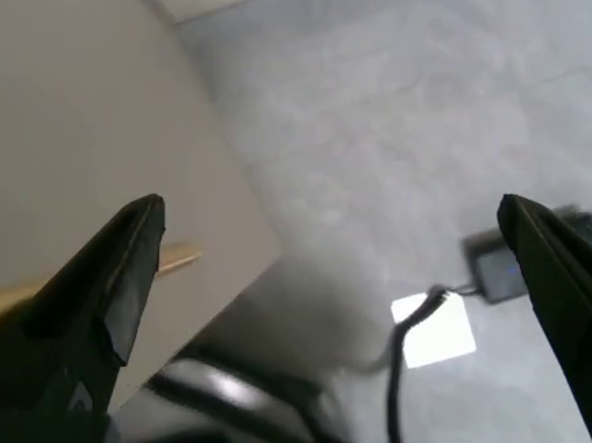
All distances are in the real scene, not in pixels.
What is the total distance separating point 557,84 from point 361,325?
54.9cm

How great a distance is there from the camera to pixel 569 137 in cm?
76.9

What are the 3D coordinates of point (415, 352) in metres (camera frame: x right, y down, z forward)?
(0.213, 0.235, 0.793)

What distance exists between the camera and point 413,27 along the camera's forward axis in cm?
78.2

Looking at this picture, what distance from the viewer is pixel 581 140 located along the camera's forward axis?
2.530ft

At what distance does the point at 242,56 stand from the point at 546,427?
858mm

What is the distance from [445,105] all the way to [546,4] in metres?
0.248

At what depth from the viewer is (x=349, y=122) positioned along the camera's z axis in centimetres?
79.2

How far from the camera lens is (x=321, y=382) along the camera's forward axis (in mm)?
808

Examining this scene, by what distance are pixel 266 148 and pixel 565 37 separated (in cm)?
56.4

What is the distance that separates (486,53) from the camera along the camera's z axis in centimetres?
77.6

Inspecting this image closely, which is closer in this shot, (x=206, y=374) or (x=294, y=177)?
(x=206, y=374)

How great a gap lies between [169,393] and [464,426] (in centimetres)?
54.2

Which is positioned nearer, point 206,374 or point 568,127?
point 206,374

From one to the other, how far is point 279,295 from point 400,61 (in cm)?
46.9

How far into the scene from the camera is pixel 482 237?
771 millimetres

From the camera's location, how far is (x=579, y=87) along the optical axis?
77.2 cm

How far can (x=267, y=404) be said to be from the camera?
1.870 feet

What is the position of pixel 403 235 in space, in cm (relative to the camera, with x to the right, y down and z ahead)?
(18.8, 2.5, 78.0)

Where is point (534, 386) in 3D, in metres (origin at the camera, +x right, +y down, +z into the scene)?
(0.421, 0.293, 0.780)

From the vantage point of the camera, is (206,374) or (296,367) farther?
(296,367)
